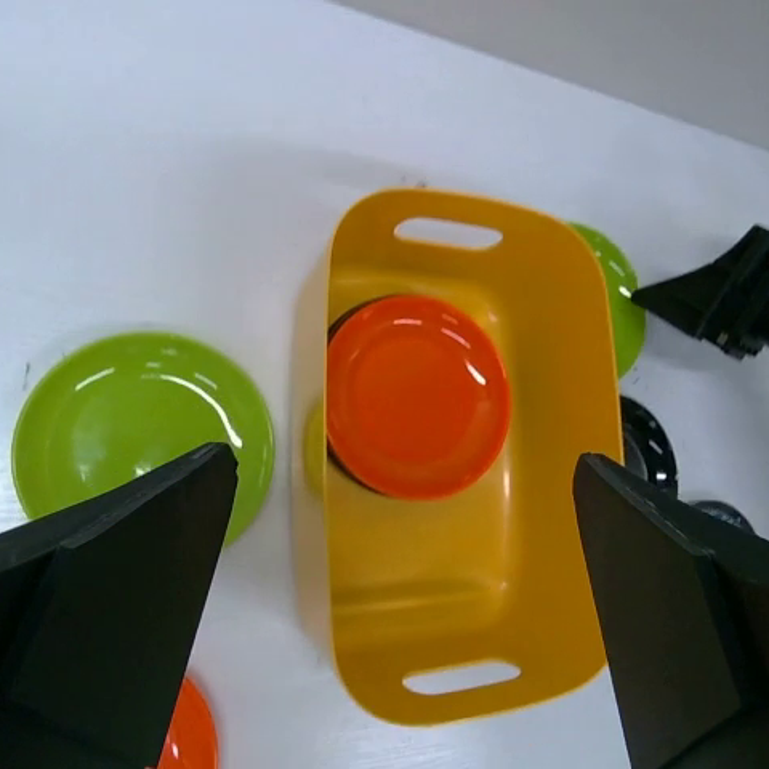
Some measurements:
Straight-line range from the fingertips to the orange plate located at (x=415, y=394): 30.8 cm.
